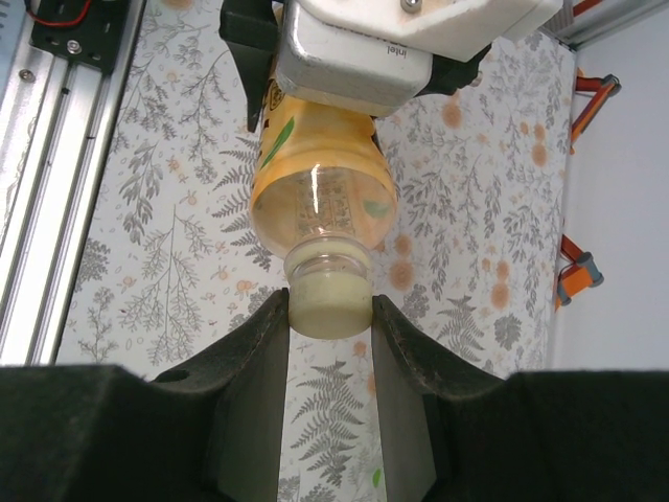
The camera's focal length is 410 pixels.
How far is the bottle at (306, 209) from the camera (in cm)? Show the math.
Physical span ≈ 6.1 cm
Endpoints: (251, 202), (392, 222)
Apparent span = √((392 - 251)² + (222 - 202)²) = 142 px
Depth = focal length · physical span / apparent span = 410 · 6.1 / 142 = 17.6 cm
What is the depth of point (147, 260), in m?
0.429
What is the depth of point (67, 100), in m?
0.403
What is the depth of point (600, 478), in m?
0.029
